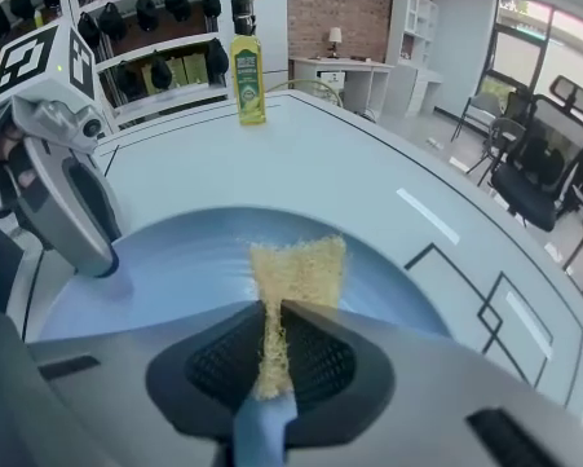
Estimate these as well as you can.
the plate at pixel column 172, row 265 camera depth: 14 cm
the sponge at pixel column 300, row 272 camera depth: 12 cm
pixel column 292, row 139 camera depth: 28 cm
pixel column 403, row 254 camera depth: 16 cm
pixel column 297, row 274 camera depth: 12 cm
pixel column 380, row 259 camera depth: 13 cm
